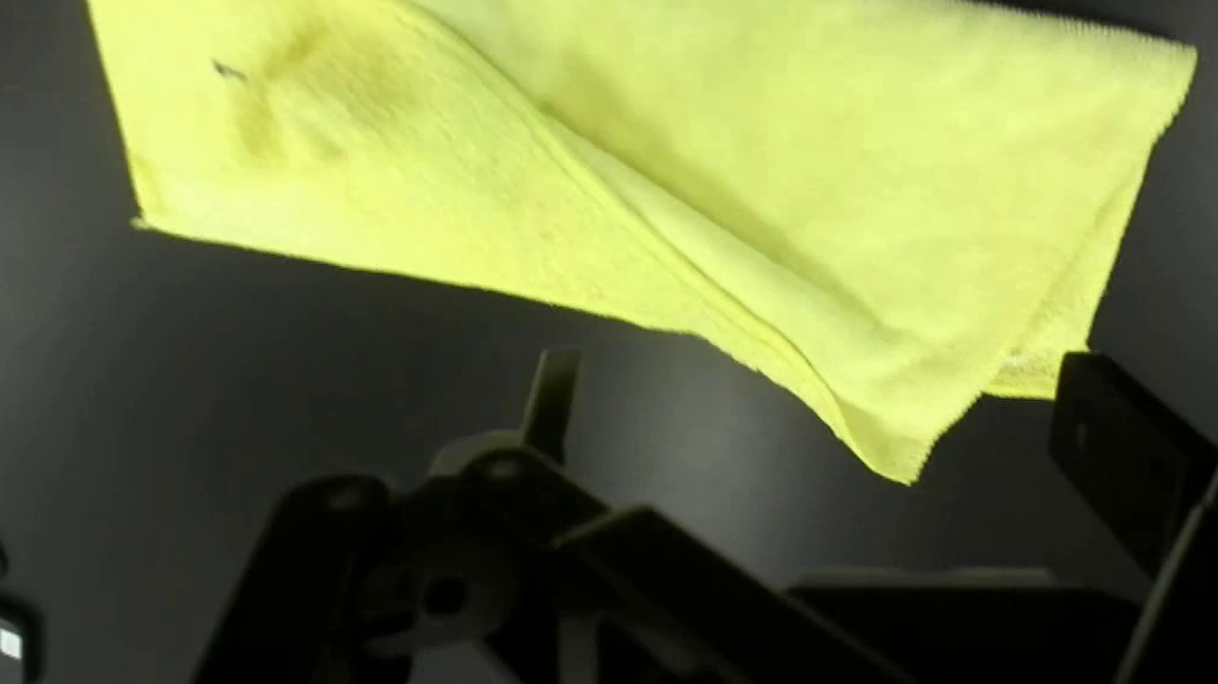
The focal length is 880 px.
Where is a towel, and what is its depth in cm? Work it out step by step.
Pixel: (750, 135)
Opposite edges: (103, 67), (1109, 276)
Apparent span = √((1109 − 103)² + (276 − 67)²) = 1027 px
Real span ≈ 36.3 cm
Distance = focal length × real span ÷ apparent span = 880 × 36.3 ÷ 1027 = 31.1 cm
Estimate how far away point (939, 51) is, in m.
0.26
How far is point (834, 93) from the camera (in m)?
0.28
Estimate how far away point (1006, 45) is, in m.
0.26
